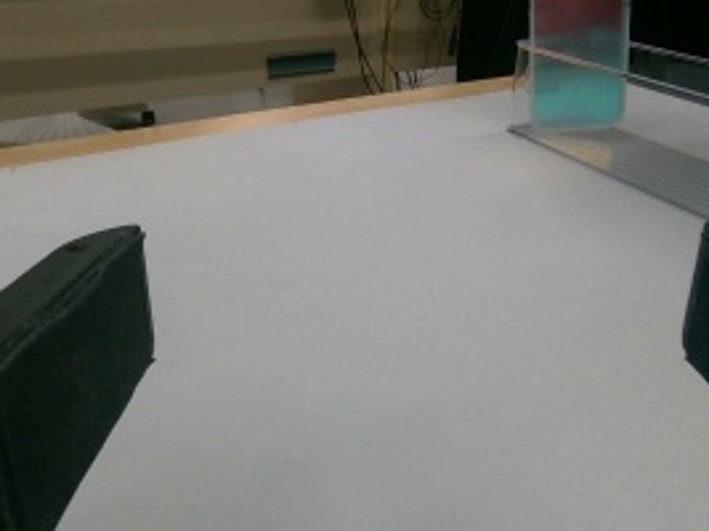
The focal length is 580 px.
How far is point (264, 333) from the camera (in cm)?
24.6
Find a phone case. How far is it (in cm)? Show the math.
Location: (577, 14)
Endpoints: (532, 29), (628, 29)
Span in pixels = 628 − 532 = 96 px
Actual span ≈ 7.1 cm
Distance from the camera = focal length × actual span ÷ span in pixels = 580 × 7.1 ÷ 96 = 42.9 cm
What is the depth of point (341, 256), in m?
0.302
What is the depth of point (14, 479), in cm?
6.2
